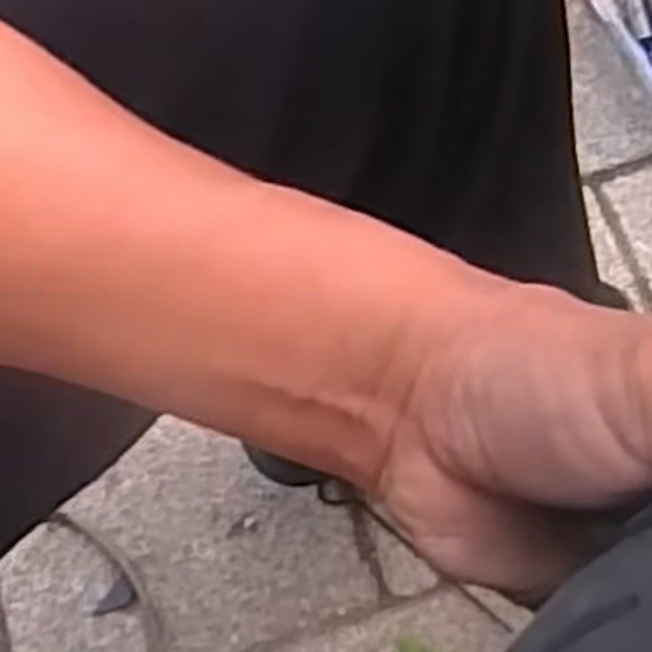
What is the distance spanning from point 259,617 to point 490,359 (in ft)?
1.861

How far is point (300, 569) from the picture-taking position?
0.789 meters

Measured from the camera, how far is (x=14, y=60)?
12.29 inches

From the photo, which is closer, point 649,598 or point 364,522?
point 649,598

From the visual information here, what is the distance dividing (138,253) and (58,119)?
0.046m

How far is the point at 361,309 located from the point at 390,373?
1.8cm

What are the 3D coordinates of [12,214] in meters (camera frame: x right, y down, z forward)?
(-0.076, -0.028, 0.286)

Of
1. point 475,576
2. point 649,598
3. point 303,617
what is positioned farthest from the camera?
point 303,617

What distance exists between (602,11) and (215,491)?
490mm

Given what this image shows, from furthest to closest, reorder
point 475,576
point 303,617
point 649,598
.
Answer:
point 303,617, point 475,576, point 649,598

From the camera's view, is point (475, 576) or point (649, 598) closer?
point (649, 598)

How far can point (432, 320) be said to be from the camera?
26.9 cm

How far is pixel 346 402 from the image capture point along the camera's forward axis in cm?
28.6

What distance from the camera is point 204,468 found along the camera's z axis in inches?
32.43

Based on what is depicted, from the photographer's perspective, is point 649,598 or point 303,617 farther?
point 303,617

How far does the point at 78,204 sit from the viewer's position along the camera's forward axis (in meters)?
0.288

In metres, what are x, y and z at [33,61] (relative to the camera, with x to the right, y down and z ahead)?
(-0.081, -0.074, 0.316)

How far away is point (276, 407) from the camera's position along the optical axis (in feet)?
0.965

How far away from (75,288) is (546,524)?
133mm

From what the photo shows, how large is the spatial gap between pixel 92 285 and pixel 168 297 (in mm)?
19

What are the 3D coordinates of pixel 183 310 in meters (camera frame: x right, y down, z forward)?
(-0.035, -0.004, 0.290)

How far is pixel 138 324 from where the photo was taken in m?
0.294

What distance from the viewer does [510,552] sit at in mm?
284
